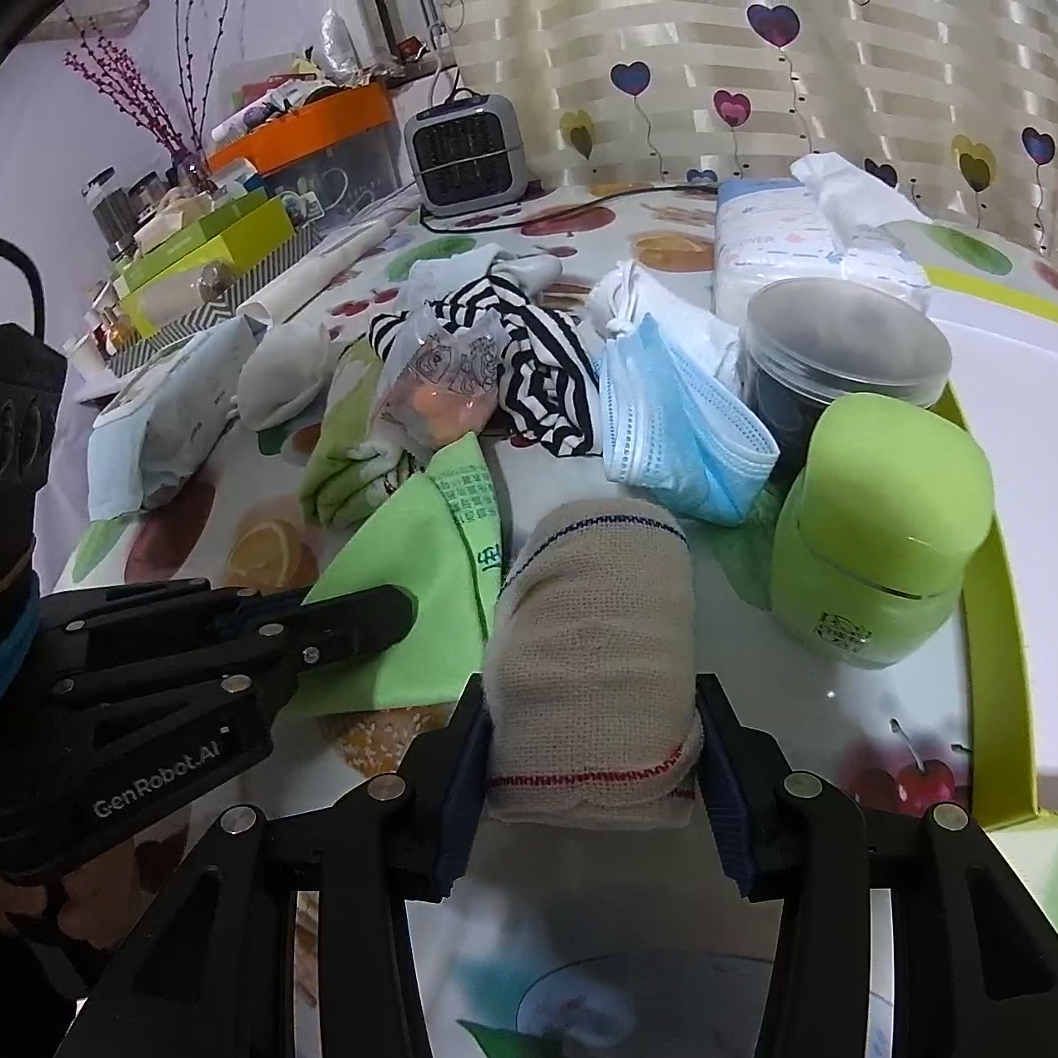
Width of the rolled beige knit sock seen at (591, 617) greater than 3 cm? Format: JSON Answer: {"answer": true}
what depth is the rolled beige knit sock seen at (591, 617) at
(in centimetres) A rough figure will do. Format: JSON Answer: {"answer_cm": 10}
